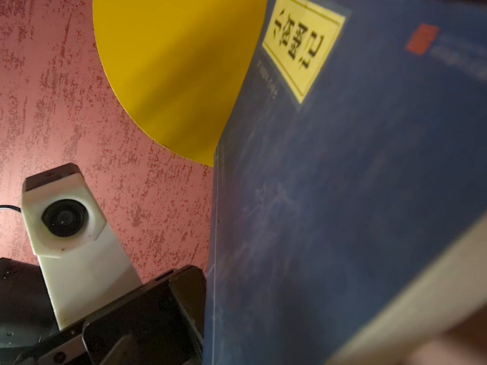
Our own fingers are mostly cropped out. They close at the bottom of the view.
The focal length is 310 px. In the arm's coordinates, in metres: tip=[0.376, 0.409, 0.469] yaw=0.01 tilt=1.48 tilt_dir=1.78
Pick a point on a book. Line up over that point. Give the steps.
Book: at (441, 137)
Spot straight below the gripper: (232, 358)
Offset right in the image ≈ 0.081 m
Offset up in the image ≈ 0.001 m
Image right, in the arm's axes = (cos(yaw), sin(yaw)) = (cos(0.01), sin(0.01)) = (1.000, 0.010)
Image up, in the arm's axes = (-sin(yaw), cos(yaw)) = (-0.010, 1.000)
Move = offset right * image right + offset up * image up = 0.081 * (1.000, 0.010) + 0.001 * (-0.010, 1.000) = (0.081, 0.002) m
Goal = tip + move = (0.376, 0.409) + (0.081, 0.002) = (0.457, 0.411) m
Length of the move = sqrt(0.081^2 + 0.002^2) = 0.081 m
Lined up to begin with (within 0.02 m)? 0.081 >= 0.02, so no
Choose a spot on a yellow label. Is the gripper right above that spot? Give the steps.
Yellow label: at (303, 31)
Spot straight below the gripper: (232, 358)
Offset right in the image ≈ 0.072 m
Offset up in the image ≈ 0.087 m
Image right, in the arm's axes = (cos(yaw), sin(yaw)) = (cos(0.01), sin(0.01)) = (1.000, 0.010)
Image up, in the arm's axes = (-sin(yaw), cos(yaw)) = (-0.010, 1.000)
Move = offset right * image right + offset up * image up = 0.072 * (1.000, 0.010) + 0.087 * (-0.010, 1.000) = (0.071, 0.088) m
Goal = tip + move = (0.376, 0.409) + (0.071, 0.088) = (0.447, 0.497) m
Length of the move = sqrt(0.071^2 + 0.088^2) = 0.113 m
Lined up (within 0.02 m)? 0.113 >= 0.02, so no
